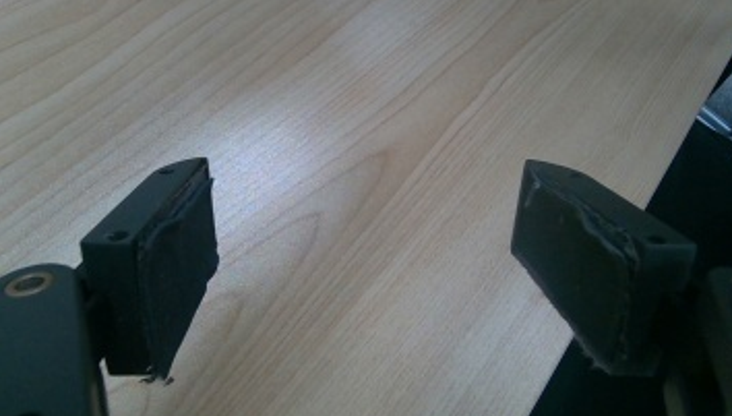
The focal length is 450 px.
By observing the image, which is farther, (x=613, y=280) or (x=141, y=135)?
(x=141, y=135)

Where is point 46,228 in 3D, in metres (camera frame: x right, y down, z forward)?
(-0.103, 0.007, 0.136)

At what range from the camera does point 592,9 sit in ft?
0.83

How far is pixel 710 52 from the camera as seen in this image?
26.5 centimetres

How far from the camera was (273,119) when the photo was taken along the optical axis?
0.17 meters

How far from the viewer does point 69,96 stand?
15.4cm

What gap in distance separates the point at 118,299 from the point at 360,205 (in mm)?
106

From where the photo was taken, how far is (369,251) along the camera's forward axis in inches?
6.45

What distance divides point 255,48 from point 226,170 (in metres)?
0.06

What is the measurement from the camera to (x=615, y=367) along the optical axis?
0.08 m

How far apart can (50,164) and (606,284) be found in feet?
0.54

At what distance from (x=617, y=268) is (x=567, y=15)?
0.21 m

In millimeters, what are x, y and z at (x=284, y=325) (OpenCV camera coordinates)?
(-27, 38, 146)

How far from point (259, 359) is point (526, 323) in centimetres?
9.8

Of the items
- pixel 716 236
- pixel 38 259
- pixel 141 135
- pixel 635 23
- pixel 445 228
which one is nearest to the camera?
pixel 38 259

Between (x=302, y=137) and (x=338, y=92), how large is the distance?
0.03 metres

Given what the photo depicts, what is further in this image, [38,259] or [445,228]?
[445,228]

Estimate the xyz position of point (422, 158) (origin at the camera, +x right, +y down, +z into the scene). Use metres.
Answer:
(0.023, -0.020, 0.185)

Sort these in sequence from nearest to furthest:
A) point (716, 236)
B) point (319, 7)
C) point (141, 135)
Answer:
point (141, 135) → point (319, 7) → point (716, 236)

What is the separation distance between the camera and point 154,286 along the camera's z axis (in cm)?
7.6

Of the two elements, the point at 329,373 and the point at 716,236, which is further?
the point at 716,236

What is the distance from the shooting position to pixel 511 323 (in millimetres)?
169

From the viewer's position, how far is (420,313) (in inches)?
6.34
